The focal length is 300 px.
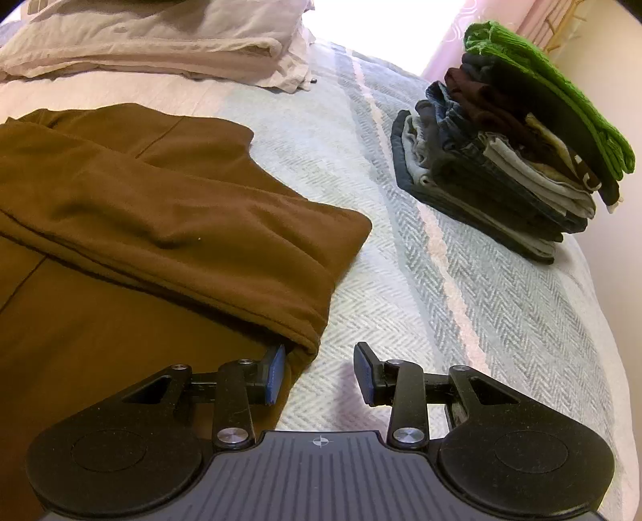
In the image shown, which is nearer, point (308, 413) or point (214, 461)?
point (214, 461)

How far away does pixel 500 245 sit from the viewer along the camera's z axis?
37.3 centimetres

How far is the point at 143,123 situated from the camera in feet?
0.915

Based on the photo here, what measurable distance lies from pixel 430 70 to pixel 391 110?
1202mm

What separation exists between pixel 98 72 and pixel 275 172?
0.448 meters

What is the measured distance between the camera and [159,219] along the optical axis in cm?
16.3

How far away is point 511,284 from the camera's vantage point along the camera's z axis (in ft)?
1.071

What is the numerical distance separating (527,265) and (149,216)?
0.481 m

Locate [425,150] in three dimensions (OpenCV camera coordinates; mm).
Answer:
(162, -179, 381)

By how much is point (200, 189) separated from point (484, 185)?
345mm

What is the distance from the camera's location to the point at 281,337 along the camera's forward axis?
6.10 inches

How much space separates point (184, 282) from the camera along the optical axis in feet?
0.478

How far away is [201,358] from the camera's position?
0.463 feet

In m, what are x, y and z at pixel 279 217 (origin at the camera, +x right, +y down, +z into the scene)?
(-0.021, -0.036, 0.185)

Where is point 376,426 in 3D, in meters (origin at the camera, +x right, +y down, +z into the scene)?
(0.040, 0.096, 0.168)

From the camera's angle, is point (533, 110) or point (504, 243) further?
point (504, 243)

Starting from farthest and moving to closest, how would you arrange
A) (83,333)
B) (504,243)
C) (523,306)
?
(504,243) > (523,306) > (83,333)

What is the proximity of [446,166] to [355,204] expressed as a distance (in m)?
0.149

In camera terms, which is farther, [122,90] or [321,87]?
[321,87]

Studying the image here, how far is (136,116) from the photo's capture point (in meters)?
0.280

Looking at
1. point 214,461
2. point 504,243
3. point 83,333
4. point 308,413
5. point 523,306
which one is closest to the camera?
point 214,461

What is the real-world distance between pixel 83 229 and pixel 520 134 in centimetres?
44.2

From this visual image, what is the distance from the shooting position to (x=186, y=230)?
0.523ft
